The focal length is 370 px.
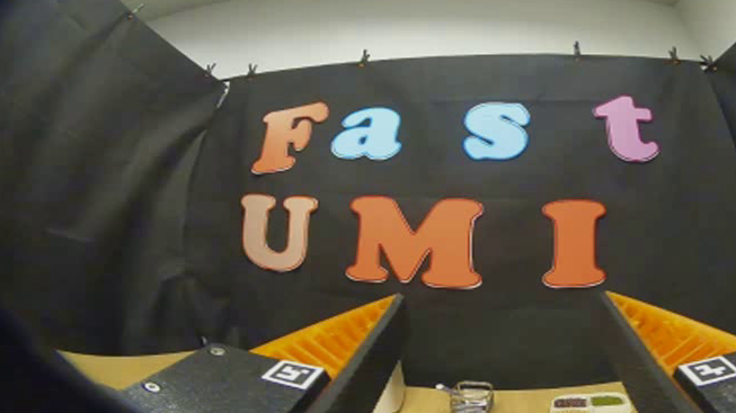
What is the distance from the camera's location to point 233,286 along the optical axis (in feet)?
4.004

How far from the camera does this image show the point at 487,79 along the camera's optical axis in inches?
43.43

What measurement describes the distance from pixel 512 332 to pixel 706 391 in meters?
0.927

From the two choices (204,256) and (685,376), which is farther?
(204,256)

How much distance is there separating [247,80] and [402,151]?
833 millimetres

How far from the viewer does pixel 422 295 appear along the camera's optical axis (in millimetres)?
965

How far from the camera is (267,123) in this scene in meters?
1.335

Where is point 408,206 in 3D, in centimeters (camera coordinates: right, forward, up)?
(11.4, 104.8, 0.0)

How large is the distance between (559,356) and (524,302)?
20.1 centimetres

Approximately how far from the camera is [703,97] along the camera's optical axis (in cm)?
82.4

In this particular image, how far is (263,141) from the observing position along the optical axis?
4.327ft

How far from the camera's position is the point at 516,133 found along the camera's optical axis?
1.013 m

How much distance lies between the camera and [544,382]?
2.614 feet

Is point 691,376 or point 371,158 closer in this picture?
point 691,376

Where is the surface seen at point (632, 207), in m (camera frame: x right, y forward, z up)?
(0.729, 0.841, -0.019)

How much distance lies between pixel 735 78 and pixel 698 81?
169 millimetres

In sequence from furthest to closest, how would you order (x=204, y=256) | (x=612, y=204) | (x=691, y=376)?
(x=204, y=256) → (x=612, y=204) → (x=691, y=376)
